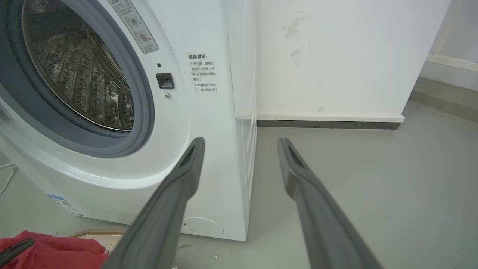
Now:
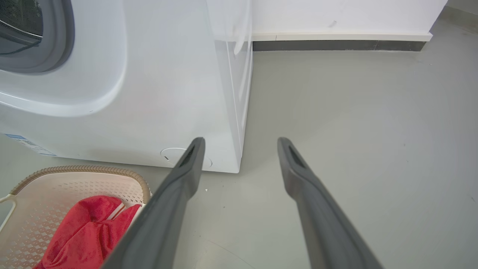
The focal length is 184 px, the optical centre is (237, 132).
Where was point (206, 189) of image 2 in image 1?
[215, 256]
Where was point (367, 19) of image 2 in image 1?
[348, 107]
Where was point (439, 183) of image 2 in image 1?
[426, 251]
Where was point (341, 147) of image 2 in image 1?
hidden
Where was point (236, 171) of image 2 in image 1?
[244, 239]
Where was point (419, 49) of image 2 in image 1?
[396, 128]
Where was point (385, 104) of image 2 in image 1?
[371, 176]
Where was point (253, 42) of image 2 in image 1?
[257, 120]
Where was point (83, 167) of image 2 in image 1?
[118, 230]
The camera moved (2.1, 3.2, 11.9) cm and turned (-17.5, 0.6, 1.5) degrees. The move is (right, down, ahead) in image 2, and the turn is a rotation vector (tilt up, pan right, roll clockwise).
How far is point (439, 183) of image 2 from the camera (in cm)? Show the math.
Match in image 1: (426, 251)
Lens distortion: too large to triangulate
Depth by eye ~ 41.2 cm
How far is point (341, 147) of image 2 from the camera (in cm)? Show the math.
Match in image 1: hidden, so can't triangulate
Depth by eye ~ 49.4 cm
